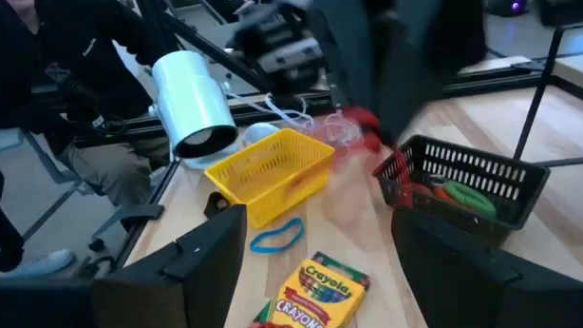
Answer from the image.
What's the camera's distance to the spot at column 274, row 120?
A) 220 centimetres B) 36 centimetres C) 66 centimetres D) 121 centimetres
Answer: C)
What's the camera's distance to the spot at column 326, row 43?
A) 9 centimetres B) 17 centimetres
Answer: B)
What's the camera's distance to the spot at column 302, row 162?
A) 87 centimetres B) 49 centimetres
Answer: B)
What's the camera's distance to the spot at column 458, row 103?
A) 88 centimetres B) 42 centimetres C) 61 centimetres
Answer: C)
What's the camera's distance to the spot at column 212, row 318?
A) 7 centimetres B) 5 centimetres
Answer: A)
